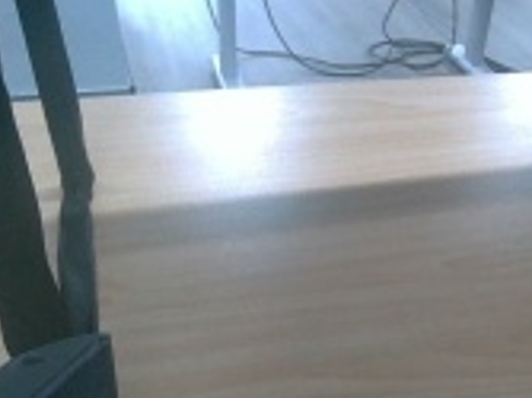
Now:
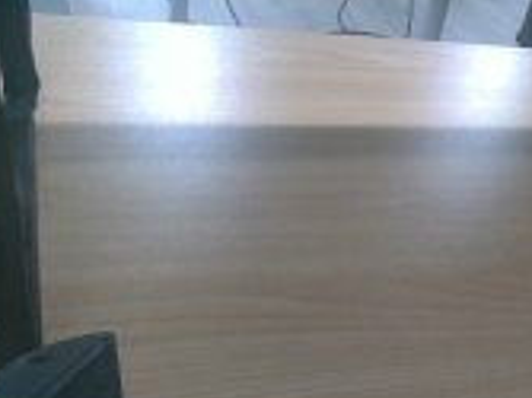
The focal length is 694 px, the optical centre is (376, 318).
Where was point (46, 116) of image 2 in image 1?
[101, 206]
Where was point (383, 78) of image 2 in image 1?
[423, 122]
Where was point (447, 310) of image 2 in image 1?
[493, 375]
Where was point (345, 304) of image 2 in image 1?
[392, 378]
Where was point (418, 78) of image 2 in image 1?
[460, 118]
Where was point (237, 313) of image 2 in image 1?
out of view
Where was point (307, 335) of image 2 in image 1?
out of view
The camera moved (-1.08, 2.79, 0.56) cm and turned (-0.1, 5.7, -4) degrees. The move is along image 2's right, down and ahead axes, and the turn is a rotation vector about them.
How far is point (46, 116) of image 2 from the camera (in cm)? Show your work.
Match in image 1: (101, 206)
Lens distortion: small
Corrected for the turn = (101, 206) rotated by (0.1, -5.7, 4) degrees = (27, 177)
Disparity in y = 177 - 116 = 61 px
Pixels from centre = 177 - 318 = -141 px
Depth = (focal length * move down - pixels from centre * move ahead) / disparity = (694 * 2.79 - (-141) * 0.56) / 61 = (1936.26 - (-78.96)) / 61 = 2015.22 / 61 = 33.0 cm
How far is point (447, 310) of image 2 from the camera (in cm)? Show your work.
Match in image 1: (493, 375)
Lens distortion: small
Corrected for the turn = (493, 375) rotated by (0.1, -5.7, 4) degrees = (419, 379)
Disparity in y = 379 - 310 = 69 px
Pixels from centre = 379 - 318 = 61 px
Depth = (focal length * move down - pixels from centre * move ahead) / disparity = (694 * 2.79 - 61 * 0.56) / 69 = (1936.26 - 34.16) / 69 = 1902.1 / 69 = 27.6 cm
